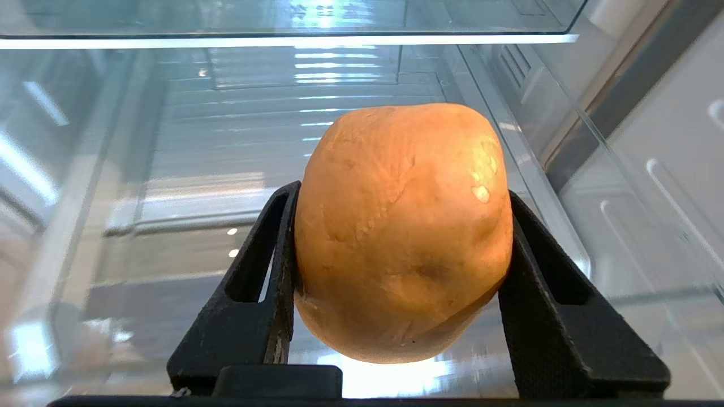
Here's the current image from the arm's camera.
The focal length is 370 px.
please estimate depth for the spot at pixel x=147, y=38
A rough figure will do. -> Approximately 26 cm.
